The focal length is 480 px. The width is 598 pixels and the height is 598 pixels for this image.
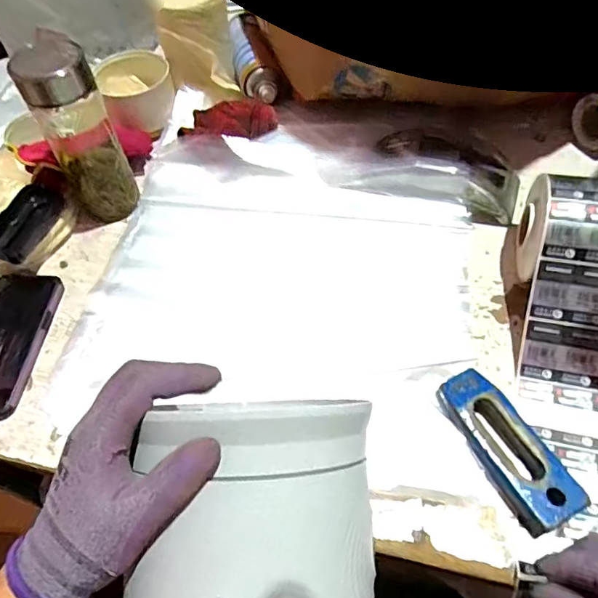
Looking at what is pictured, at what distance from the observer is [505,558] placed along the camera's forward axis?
37.7cm

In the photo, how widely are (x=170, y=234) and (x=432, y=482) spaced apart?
39.1 centimetres

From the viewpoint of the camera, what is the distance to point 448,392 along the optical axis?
43.2 cm

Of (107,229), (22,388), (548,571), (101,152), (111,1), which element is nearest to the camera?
(548,571)

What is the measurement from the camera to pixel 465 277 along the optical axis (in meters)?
0.528

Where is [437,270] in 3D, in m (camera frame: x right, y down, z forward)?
(0.152, -0.031, 0.536)

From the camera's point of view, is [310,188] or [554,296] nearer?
[554,296]

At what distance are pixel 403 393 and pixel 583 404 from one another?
161 mm

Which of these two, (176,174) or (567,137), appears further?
(567,137)

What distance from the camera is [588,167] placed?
61.0 centimetres

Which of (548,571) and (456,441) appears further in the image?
(456,441)

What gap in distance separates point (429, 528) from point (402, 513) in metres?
0.023

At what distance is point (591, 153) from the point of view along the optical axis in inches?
24.46

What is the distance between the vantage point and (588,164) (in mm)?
609

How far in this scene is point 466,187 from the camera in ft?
1.794

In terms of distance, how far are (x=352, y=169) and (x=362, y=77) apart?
105 mm

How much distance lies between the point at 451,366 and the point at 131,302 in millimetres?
346

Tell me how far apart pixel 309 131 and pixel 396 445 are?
0.419 metres

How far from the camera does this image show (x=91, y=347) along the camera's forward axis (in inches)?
19.75

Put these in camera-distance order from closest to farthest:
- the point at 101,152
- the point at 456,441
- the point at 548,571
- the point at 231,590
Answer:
the point at 231,590
the point at 548,571
the point at 456,441
the point at 101,152

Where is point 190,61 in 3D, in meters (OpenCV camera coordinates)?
(-0.152, -0.331, 0.674)

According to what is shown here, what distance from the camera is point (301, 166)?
59.1 cm

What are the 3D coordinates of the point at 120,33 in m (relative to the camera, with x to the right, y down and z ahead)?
(-0.344, -0.512, 0.929)
